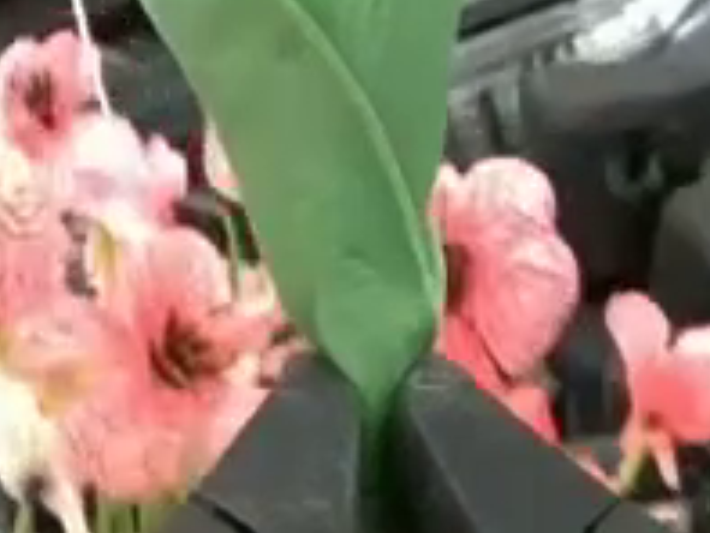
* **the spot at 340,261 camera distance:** 11.3cm
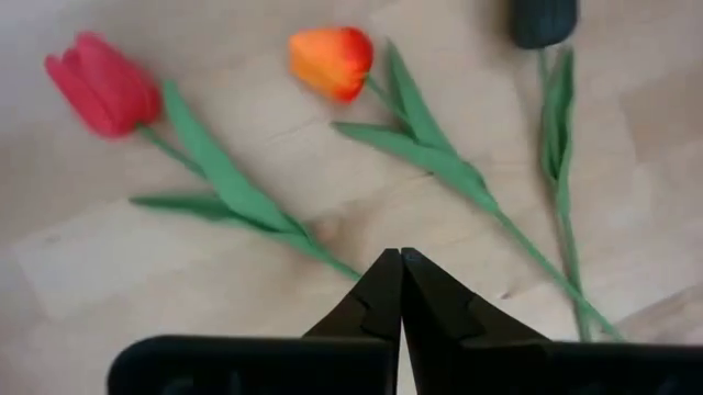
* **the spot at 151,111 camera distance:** 18.7cm
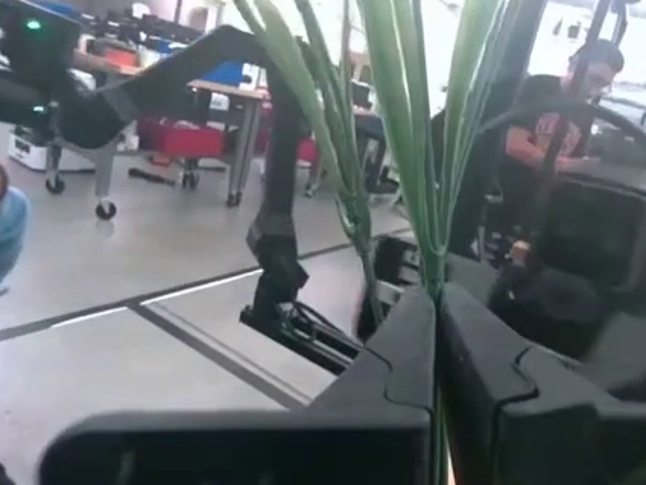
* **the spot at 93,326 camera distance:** 215.8cm
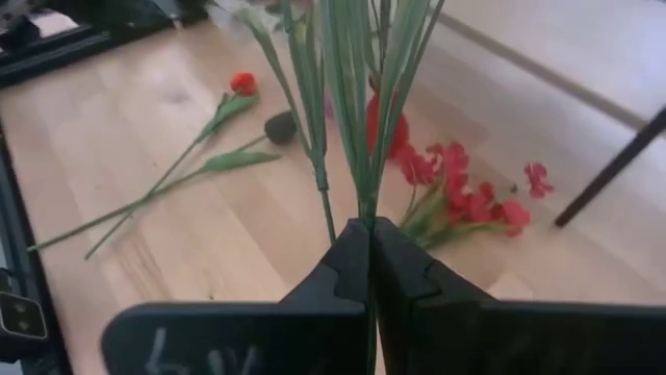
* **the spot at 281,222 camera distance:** 37.1cm
